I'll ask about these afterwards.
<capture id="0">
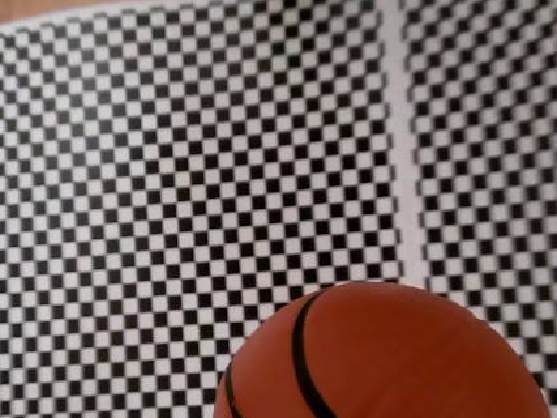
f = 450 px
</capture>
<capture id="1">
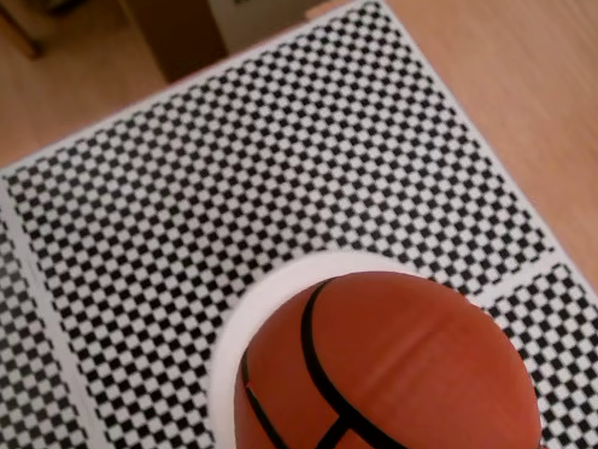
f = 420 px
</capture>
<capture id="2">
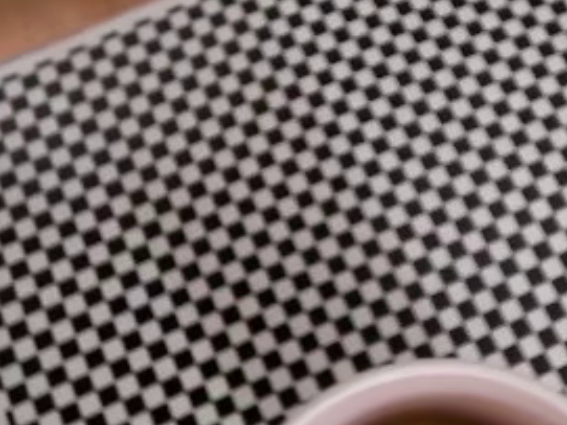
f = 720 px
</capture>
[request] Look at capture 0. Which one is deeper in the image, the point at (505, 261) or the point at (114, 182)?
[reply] The point at (114, 182).
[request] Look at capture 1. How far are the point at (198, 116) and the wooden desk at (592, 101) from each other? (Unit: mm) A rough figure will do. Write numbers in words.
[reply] Two hundred fifty-one millimetres.
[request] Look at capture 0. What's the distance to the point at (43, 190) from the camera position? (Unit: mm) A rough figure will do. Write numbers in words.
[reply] Two hundred seven millimetres.
